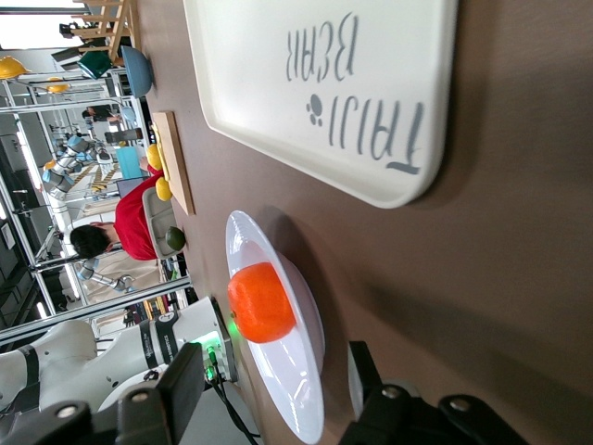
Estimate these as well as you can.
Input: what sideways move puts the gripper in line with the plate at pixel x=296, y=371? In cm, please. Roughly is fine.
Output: That's 1 cm right.
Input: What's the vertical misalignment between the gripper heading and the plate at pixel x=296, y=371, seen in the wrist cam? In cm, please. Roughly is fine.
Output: Estimate: 11 cm down.
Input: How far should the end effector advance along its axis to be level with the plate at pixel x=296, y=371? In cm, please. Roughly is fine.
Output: 18 cm or so.
